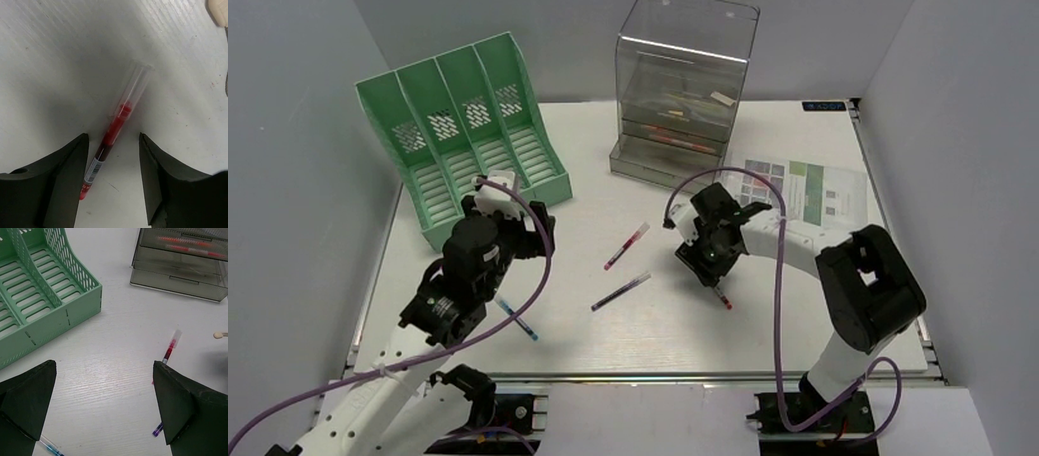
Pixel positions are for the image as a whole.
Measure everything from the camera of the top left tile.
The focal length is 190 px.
the red pen located at (115,127) distance from fingertips - 16 millimeters
